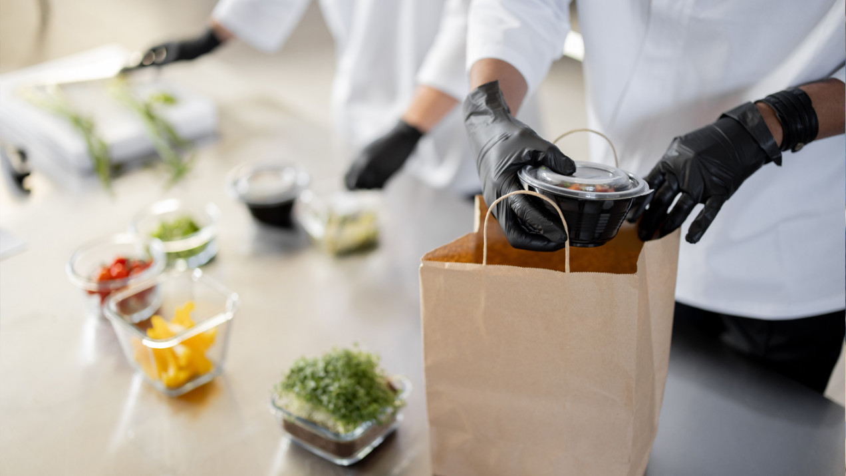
Question: Estimate the distance between the camera and the glass container with microgreens located at <338, 405>. [inches]
Answer: 37.4 inches

Question: What is the distance between the camera and the square glass bowl located at <346, 441> (inches)?
Answer: 37.4 inches

Question: From the camera's point of view, which is nearer: the brown paper bag or the point at <189, 253>?
Answer: The brown paper bag

Question: How much farther off is the point at <189, 387> than the clear plastic lid located at <585, 182> (inches)?
Answer: 8.8 inches

